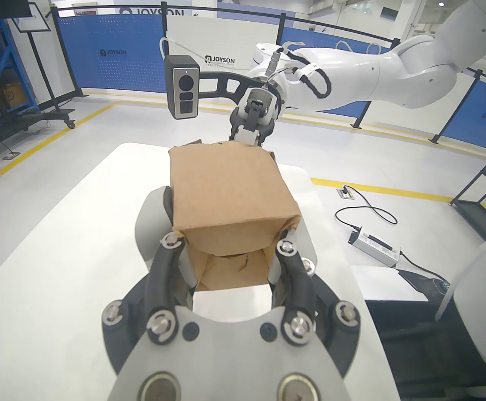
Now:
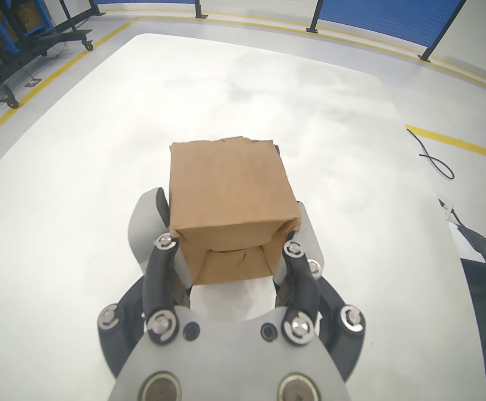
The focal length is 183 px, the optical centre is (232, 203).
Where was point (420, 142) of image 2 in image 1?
[363, 196]
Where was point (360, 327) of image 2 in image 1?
on the gripper
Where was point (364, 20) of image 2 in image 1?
hidden
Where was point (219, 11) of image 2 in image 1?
hidden
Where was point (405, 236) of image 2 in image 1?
hidden
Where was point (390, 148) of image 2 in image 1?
[311, 228]
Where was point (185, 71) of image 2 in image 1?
[159, 178]
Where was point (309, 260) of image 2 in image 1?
on the gripper
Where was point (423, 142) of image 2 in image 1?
[365, 196]
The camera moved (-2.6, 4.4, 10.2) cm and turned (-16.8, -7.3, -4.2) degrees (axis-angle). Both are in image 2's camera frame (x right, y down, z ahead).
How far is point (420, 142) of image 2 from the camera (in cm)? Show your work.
In image 1: (363, 196)
Lens distortion: too large to triangulate
Depth by eye ≈ 122.8 cm
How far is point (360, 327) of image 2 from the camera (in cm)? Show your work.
In image 1: it moves with the camera, so can't triangulate
Depth by eye ≈ 6.3 cm
